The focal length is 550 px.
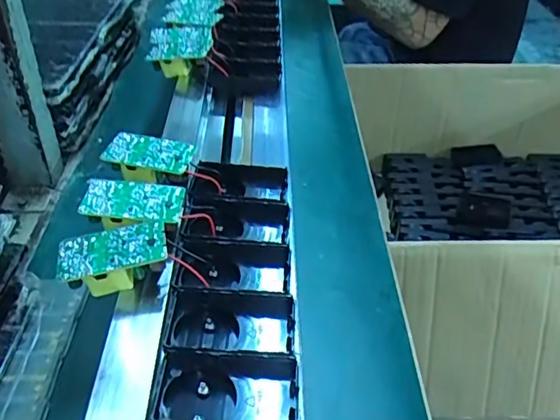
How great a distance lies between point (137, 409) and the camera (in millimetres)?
276

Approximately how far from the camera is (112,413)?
272mm

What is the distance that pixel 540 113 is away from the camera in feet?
3.036

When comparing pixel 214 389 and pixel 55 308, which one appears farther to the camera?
pixel 55 308

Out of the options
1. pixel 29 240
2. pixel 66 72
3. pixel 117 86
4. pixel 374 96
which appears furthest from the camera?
pixel 374 96

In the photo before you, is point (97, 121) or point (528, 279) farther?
point (97, 121)

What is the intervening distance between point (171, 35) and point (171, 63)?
0.057m

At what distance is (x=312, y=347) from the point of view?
1.291ft

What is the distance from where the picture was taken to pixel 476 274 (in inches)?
20.88

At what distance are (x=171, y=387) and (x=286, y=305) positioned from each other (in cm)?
7.9

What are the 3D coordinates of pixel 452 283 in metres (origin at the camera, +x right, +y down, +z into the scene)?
(0.165, 0.070, 0.529)

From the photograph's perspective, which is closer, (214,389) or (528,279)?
(214,389)

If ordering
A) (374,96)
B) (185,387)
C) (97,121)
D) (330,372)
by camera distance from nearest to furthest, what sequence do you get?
(185,387)
(330,372)
(97,121)
(374,96)

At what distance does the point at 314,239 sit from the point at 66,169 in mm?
254

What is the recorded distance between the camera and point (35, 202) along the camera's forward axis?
0.497 meters

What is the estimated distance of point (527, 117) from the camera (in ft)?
3.040

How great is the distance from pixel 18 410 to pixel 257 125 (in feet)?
1.032

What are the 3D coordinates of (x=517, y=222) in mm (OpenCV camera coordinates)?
(344, 18, 799)

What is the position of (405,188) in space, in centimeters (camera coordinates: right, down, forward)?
(19.6, -3.3, 86.3)

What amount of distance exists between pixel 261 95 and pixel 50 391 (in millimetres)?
327

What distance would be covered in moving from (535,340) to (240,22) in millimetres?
485

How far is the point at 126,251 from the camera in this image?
1.074 feet

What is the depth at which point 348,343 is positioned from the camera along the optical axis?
1.307 ft
